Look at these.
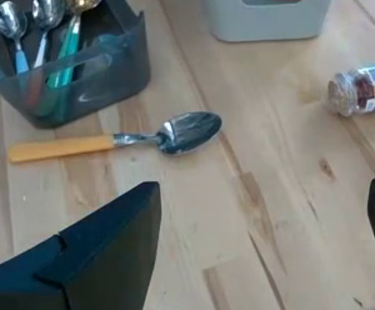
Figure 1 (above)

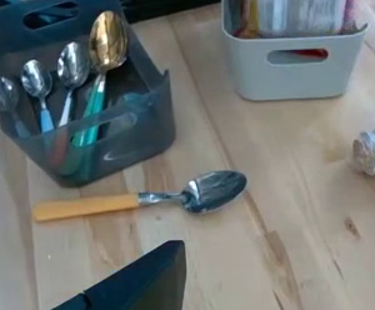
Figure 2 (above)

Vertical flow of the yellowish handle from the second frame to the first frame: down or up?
Up.
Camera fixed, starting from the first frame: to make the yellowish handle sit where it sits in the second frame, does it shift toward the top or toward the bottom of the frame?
Toward the bottom.
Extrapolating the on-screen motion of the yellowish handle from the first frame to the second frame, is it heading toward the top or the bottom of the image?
The bottom.
